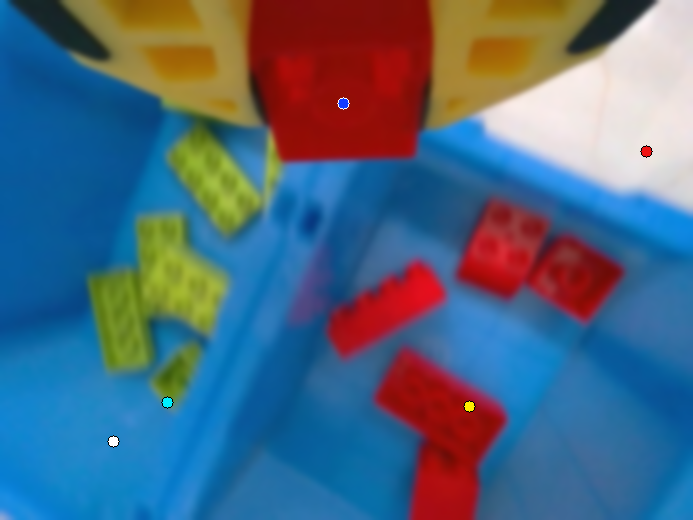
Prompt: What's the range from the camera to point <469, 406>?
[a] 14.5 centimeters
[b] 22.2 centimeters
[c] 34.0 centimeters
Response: b

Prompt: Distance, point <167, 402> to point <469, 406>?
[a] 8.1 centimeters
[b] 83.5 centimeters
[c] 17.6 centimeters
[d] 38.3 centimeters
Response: c

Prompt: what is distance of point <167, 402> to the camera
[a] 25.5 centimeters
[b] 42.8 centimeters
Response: a

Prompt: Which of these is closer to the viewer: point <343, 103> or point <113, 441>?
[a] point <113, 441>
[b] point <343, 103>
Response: b

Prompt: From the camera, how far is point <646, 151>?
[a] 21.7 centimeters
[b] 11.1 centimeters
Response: a

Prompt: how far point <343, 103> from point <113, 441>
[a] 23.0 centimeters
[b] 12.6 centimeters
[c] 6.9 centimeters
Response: a

